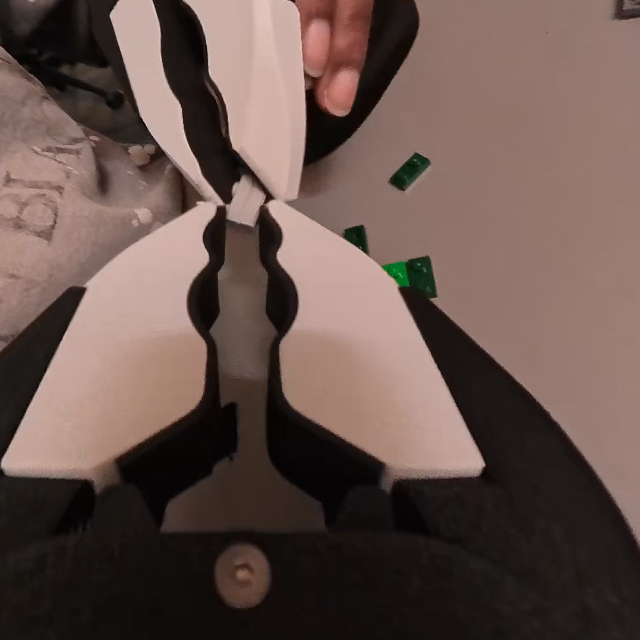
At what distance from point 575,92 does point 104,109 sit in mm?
313

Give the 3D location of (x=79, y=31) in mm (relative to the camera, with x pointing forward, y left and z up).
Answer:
(305, 180, 216)

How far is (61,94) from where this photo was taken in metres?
0.314

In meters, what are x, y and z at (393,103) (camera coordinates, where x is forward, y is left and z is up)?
(0.221, -0.034, 0.104)

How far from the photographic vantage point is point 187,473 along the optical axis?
7.6 centimetres

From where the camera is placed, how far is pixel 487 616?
0.182 ft

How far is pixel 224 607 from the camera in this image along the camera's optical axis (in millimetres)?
52

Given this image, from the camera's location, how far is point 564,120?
18.7 centimetres

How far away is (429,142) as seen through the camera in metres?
0.207

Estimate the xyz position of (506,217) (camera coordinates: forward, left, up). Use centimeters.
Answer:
(18.4, -6.6, 3.9)

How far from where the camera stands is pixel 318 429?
0.238ft

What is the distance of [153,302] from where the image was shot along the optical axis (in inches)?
3.43

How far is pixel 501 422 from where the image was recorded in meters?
0.078
